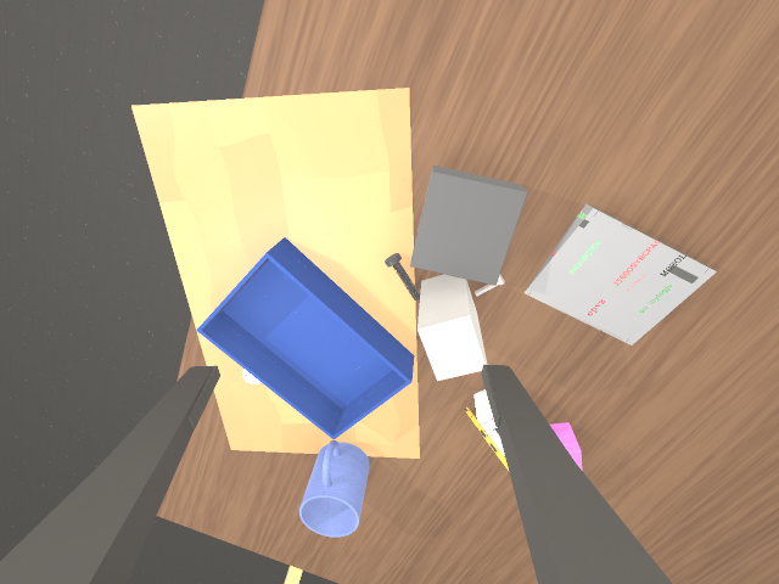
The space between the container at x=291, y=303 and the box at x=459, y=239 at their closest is 3.6 in.
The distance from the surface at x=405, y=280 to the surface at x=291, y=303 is 5.7 in.
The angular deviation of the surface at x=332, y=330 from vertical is 90 degrees.
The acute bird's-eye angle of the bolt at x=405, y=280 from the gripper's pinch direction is 57 degrees.
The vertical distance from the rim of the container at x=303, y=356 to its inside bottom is 1.9 in.
